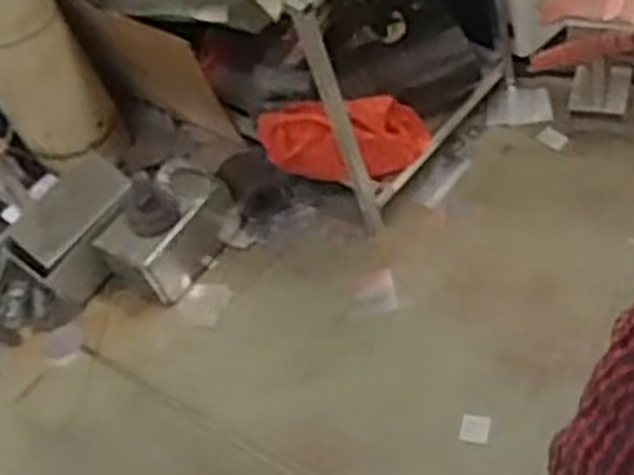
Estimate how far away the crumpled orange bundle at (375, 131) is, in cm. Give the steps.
Edge pixels: (263, 148), (430, 134)
True span ≈ 32.9 cm
Span in the image = sqrt((430 - 263)^2 + (148 - 134)^2) = 168 px
Focal length ≈ 970 px
Distance from the camera = focal length * true span / span in the image = 970 * 32.9 / 168 = 190.0 cm
